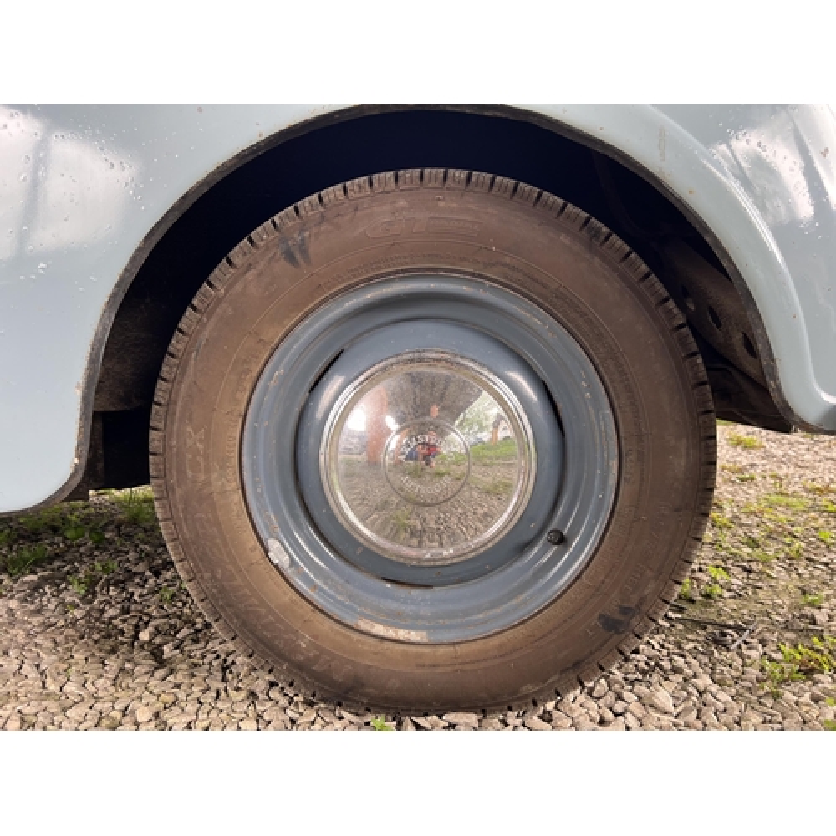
**Question:** does the car wheel at pixel (433, 445) sit further than 44 centimetres away from the lens
**Answer:** yes

**Question:** Estimate the distance that separates the rubber tire at pixel (517, 265) and the car wheel at pixel (433, 445). Report lengths in centimeters. Round it.
**Answer:** 19 centimetres

**Question:** Range to the rubber tire at pixel (517, 265)? Report lengths in centimeters. Round it.
**Answer:** 101 centimetres

**Question:** How far does the blue painted wheel rim at pixel (504, 365) lie from the point of view of this shot? Report lengths in centimeters. Round it.
**Answer:** 104 centimetres

**Question:** I want to know how far the point at (542, 686) is from the camera. Report lengths in centimeters. Round it.
**Answer:** 102 centimetres

**Question:** i need the depth for the point at (164, 709)
Report lengths in centimeters. Round it.
**Answer:** 107 centimetres

